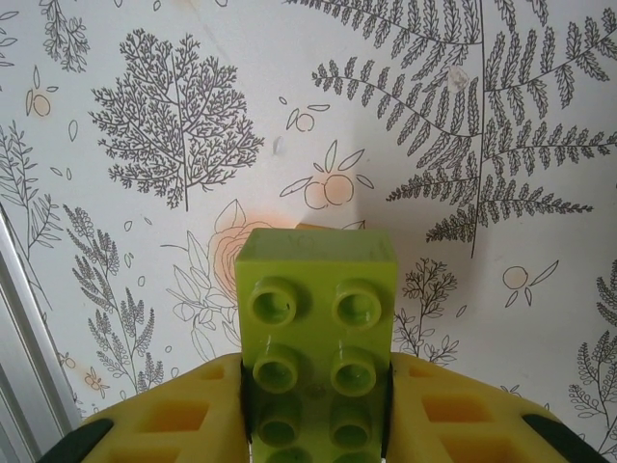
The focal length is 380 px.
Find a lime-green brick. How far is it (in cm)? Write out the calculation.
Location: (315, 288)
Opposite edges: (243, 345), (389, 345)
Apparent size = 389 - 243 = 146 px
True size ≈ 3.2 cm
Distance = focal length × true size / apparent size = 380 × 3.2 / 146 = 8.3 cm
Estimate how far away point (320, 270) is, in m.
0.076
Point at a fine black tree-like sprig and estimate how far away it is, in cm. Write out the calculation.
Location: (174, 120)
Opposite edges: (117, 87), (250, 166)
Apparent size = √((250 - 117)² + (166 - 87)²) = 155 px
True size ≈ 5.4 cm
Distance = focal length × true size / apparent size = 380 × 5.4 / 155 = 13.2 cm
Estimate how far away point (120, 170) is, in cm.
14.2
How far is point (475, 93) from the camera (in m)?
0.109
